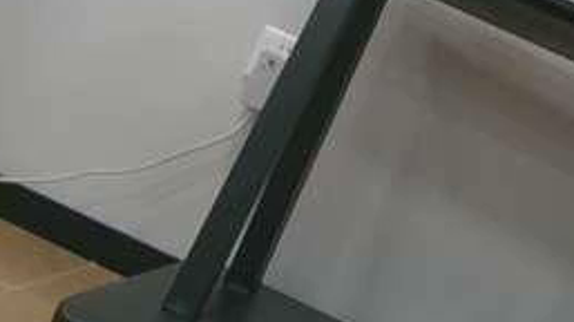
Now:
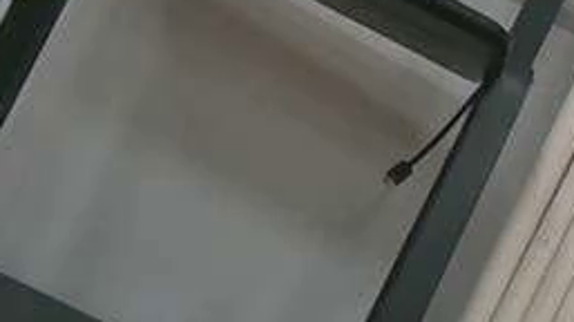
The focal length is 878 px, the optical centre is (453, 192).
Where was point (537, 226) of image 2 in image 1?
out of view
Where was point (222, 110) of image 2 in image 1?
[480, 156]
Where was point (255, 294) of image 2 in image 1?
[514, 315]
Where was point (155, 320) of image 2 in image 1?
out of view
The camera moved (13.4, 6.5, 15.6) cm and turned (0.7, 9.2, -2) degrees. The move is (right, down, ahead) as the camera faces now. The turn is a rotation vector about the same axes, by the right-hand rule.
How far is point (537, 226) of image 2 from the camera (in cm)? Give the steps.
In image 1: out of view, so can't triangulate
Depth ≈ 104.5 cm
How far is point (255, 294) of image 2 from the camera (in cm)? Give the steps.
In image 1: (514, 315)
Lens distortion: small
Corrected for the turn = (514, 315) rotated by (-0.7, -9.2, 2) degrees = (368, 326)
Shift in x = 368 − 255 = 113 px
Pixels from centre = 368 − 453 = -85 px
Depth = (focal length × move right − pixels from centre × move ahead) / shift = (878 × 13.4 − (-85) × 15.6) / 113 = (11765.2 − (-1326)) / 113 = 13091.2 / 113 = 115.9 cm
